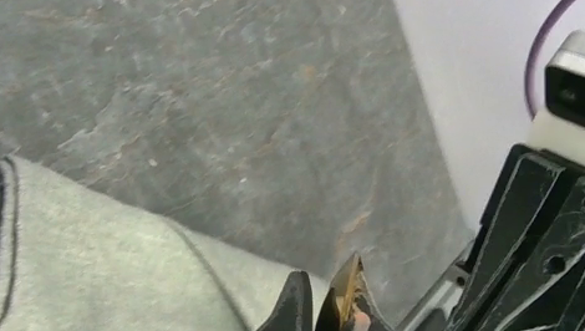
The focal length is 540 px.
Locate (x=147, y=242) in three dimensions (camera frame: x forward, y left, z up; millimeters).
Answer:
(301, 79, -43)

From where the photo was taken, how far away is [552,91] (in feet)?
0.83

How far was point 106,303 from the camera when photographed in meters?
0.28

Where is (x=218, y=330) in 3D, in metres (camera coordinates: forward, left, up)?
(0.327, 0.045, -0.102)

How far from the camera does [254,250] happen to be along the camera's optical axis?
15.79 inches

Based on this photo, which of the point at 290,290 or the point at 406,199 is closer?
the point at 290,290

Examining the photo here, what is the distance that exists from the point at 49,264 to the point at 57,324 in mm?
28

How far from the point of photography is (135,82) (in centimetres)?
36.0

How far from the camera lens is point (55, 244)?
263mm

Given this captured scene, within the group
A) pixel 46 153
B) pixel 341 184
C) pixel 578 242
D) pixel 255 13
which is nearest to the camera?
pixel 578 242

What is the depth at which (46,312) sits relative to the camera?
0.794 ft

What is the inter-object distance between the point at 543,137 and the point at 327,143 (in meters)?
0.26

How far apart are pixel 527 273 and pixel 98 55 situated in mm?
275

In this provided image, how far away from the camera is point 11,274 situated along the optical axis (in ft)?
0.76

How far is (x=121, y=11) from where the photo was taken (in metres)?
0.37

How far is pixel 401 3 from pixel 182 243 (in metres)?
0.54

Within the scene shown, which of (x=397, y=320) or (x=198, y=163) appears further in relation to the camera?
(x=397, y=320)

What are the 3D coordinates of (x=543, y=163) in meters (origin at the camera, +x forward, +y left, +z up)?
(0.258, -0.124, 0.001)

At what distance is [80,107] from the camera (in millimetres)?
324

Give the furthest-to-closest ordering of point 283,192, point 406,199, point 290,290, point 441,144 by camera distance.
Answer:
point 441,144, point 406,199, point 283,192, point 290,290

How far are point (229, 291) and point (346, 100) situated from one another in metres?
0.28

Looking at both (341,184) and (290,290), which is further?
(341,184)

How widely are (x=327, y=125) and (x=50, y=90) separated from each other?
0.27m
